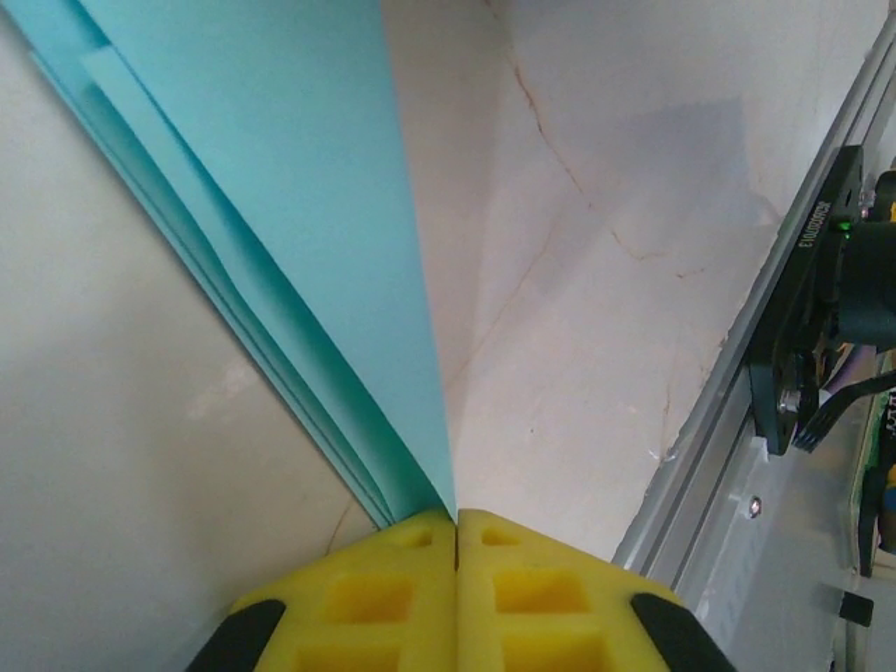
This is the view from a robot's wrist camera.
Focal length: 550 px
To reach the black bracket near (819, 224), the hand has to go right.
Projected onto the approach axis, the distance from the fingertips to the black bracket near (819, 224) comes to 20.6 centimetres.
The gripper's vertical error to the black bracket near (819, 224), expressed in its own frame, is 0.3 centimetres up.
